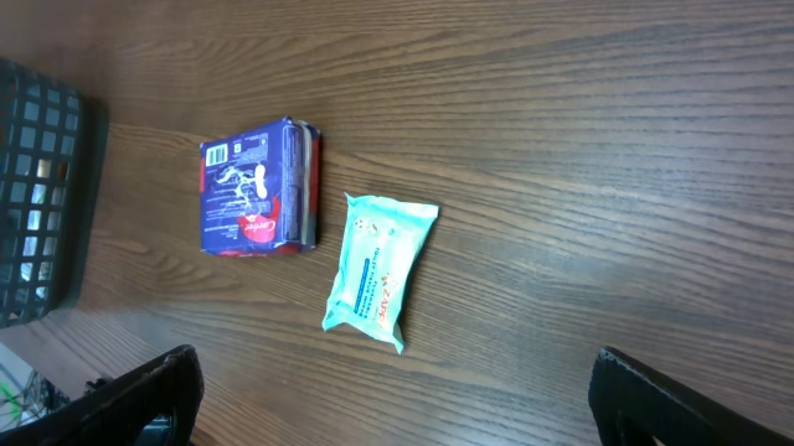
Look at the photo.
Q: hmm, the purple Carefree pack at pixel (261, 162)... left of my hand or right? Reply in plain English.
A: To grasp the purple Carefree pack at pixel (261, 162), the jaws have to slide left.
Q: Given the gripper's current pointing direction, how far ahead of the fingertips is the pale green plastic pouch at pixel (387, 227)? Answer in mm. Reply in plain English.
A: Along where the gripper points, the separation between its tips and the pale green plastic pouch at pixel (387, 227) is 238 mm.
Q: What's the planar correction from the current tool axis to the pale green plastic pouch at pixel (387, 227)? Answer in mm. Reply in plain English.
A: The alignment correction needed for the pale green plastic pouch at pixel (387, 227) in the gripper frame is 6 mm left and 76 mm down.
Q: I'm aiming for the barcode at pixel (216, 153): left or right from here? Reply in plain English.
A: The barcode at pixel (216, 153) is positioned to the gripper's left.
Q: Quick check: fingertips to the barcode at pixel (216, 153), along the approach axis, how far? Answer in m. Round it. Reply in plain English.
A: To be level with the barcode at pixel (216, 153), the gripper must still advance 0.33 m.
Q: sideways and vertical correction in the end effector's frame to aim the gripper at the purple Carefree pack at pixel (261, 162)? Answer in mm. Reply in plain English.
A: To center the purple Carefree pack at pixel (261, 162) on the tool axis, the gripper moves 126 mm left and 36 mm down.
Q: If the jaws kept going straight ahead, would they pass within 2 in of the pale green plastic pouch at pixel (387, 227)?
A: No.
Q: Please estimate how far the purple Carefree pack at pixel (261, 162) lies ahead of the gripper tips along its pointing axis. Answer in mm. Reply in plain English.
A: Only counting the approach direction, the purple Carefree pack at pixel (261, 162) is forward of the fingertip plane by 292 mm.
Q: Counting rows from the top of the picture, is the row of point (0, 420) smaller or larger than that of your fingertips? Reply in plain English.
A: The row number is larger for point (0, 420).
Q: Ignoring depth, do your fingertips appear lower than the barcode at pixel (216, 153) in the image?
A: Yes.
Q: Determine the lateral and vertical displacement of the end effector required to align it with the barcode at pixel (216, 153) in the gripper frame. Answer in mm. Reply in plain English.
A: The in-plane displacement from the gripper axis to the barcode at pixel (216, 153) amounts to 182 mm left and 35 mm down.
